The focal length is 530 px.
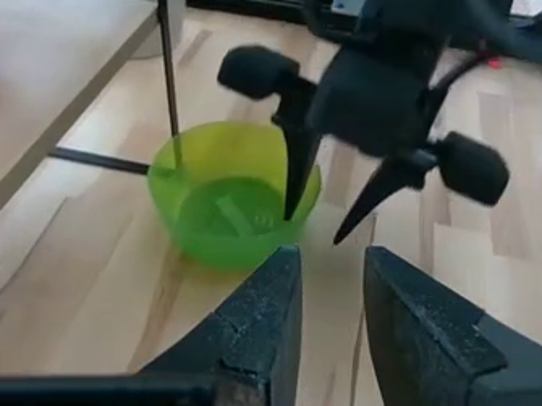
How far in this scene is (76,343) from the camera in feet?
1.047

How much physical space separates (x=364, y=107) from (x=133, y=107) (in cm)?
27.9

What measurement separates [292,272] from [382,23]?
8.39 inches

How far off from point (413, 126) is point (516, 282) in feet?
0.526

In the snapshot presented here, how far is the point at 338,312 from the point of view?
340 millimetres

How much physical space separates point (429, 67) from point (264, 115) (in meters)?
0.226

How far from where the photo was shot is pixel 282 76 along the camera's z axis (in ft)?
1.085

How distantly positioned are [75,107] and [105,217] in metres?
0.153

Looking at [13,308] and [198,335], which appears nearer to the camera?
[198,335]

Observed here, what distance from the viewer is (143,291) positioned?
1.134 feet

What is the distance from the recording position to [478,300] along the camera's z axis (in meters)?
0.351

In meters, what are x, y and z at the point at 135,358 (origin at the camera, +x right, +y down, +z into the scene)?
(-0.080, 0.091, 0.315)

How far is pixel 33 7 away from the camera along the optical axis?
0.305m

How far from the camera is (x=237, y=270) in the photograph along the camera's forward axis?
0.358m

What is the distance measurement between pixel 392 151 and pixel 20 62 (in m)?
0.199

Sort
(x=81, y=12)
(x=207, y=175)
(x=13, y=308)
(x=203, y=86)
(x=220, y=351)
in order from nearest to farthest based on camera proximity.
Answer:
(x=220, y=351) < (x=81, y=12) < (x=13, y=308) < (x=207, y=175) < (x=203, y=86)

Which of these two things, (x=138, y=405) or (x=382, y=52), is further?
(x=382, y=52)

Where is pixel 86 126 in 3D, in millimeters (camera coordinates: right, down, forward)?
(-161, -67, 458)

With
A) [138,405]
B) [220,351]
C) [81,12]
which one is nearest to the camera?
[138,405]

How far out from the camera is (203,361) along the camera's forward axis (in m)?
0.062

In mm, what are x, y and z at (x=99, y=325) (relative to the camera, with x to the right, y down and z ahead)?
(-105, 75, 328)

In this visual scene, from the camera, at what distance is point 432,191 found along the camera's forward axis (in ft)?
1.384

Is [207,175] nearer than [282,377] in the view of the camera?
No
